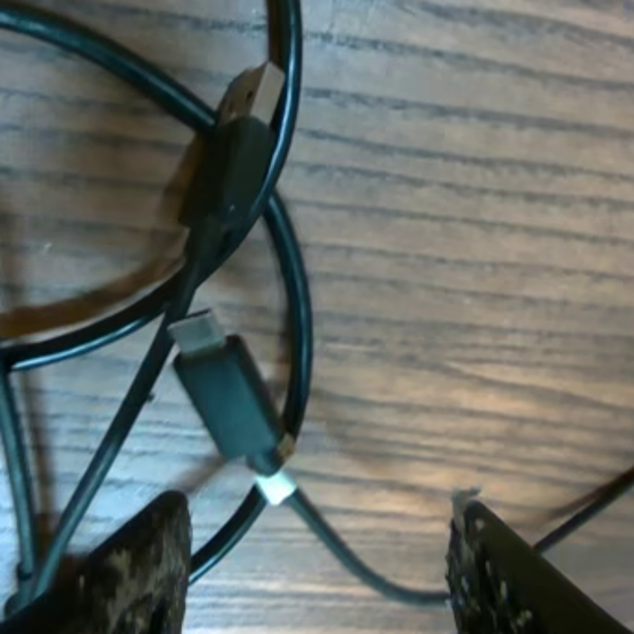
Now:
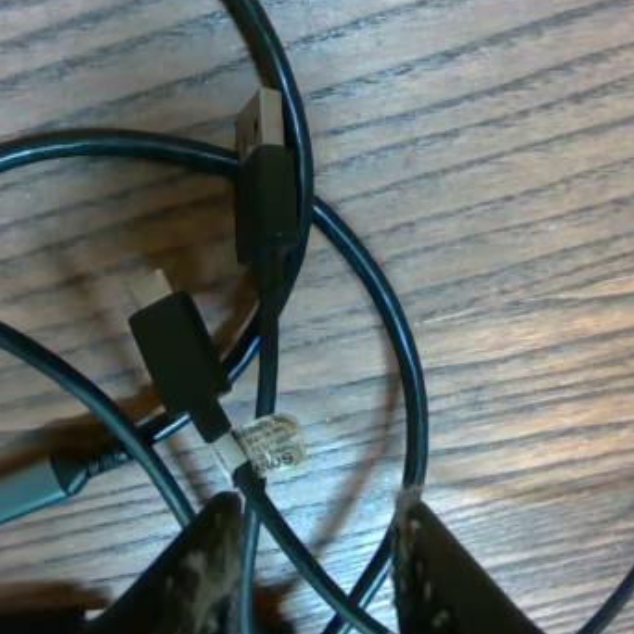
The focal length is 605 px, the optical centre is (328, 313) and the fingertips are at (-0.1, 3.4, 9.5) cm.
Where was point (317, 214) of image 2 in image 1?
[270, 205]
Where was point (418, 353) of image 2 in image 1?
[311, 371]
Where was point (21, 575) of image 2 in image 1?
out of view
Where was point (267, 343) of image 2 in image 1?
[176, 312]
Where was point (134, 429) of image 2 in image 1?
out of view
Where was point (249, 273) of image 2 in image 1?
[186, 236]
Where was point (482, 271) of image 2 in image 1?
[394, 317]
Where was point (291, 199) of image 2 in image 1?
[256, 181]
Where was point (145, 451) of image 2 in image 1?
[0, 377]
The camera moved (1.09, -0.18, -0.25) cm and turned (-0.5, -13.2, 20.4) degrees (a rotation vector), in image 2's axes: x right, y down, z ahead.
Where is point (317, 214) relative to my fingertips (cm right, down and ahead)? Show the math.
Match in image 1: (270, 205)
Lens distortion: small
With the camera's turn undone = (270, 205) rotated by (0.5, 13.2, -20.4) degrees = (372, 202)
Shift in x = 372 − 317 = 55 px
Pixels from centre = 372 − 328 = 44 px
Depth = (focal length × move right − pixels from centre × move ahead) / shift = (605 × 1.09 − 44 × (-0.25)) / 55 = (659.45 − (-11)) / 55 = 670.45 / 55 = 12.2 cm
Right of the camera = (x − centre x) × depth / focal length = (317 − 328) × 12.2 / 605 = -0.2 cm
Down from the camera = (y − centre y) × depth / focal length = (214 − 313) × 12.2 / 605 = -2.0 cm
Offset = (right, down, depth) − fingertips = (-0.2, -2.0, 12.2) − (-0.1, 3.4, 9.5) = (-0.1, -5.4, 2.7) cm
Would the fingertips close on that exact spot? no
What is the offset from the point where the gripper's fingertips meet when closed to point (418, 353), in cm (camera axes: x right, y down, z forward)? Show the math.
Match in image 1: (311, 371)
Lens distortion: small
With the camera's turn undone = (311, 371) rotated by (0.5, 13.2, -20.4) degrees = (470, 344)
Shift in x = 470 − 418 = 52 px
Pixels from centre = 470 − 328 = 142 px
Depth = (focal length × move right − pixels from centre × move ahead) / shift = (605 × 1.09 − 142 × (-0.25)) / 52 = (659.45 − (-35.5)) / 52 = 694.95 / 52 = 13.4 cm
Right of the camera = (x − centre x) × depth / focal length = (418 − 328) × 13.4 / 605 = 2.0 cm
Down from the camera = (y − centre y) × depth / focal length = (353 − 313) × 13.4 / 605 = 0.9 cm
Offset = (right, down, depth) − fingertips = (2.0, 0.9, 13.4) − (-0.1, 3.4, 9.5) = (2.1, -2.5, 3.9) cm
Would the fingertips close on that exact spot? no
